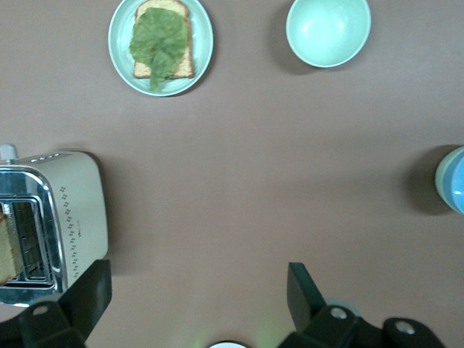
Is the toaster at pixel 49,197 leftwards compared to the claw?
Yep.

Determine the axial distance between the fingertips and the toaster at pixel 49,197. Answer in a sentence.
The along-axis distance from the fingertips to the toaster at pixel 49,197 works out to 12.3 inches.

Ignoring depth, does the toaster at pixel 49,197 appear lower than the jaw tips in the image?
Nope.

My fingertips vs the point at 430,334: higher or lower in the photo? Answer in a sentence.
The fingertips are higher in the photo.

